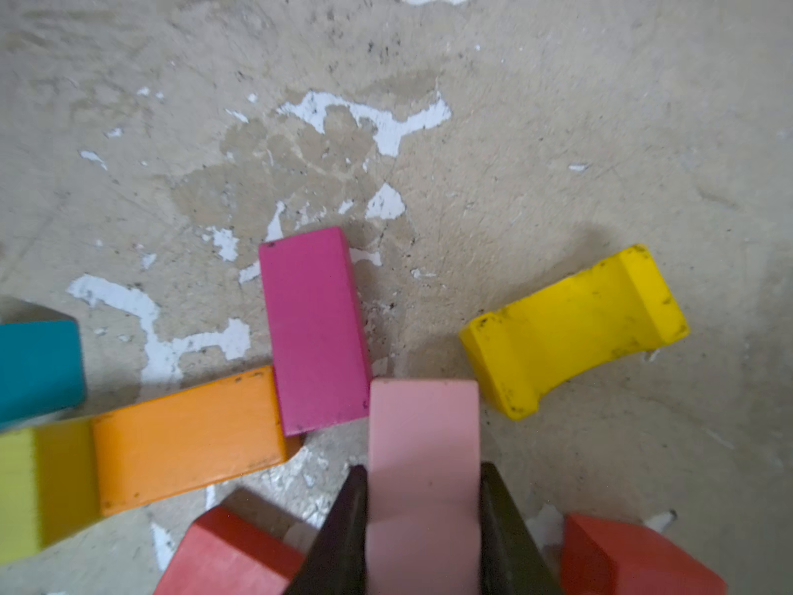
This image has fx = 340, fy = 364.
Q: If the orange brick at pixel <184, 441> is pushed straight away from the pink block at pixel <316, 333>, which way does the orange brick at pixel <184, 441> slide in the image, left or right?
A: left
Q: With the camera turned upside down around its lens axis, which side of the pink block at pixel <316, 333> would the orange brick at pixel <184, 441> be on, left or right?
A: right
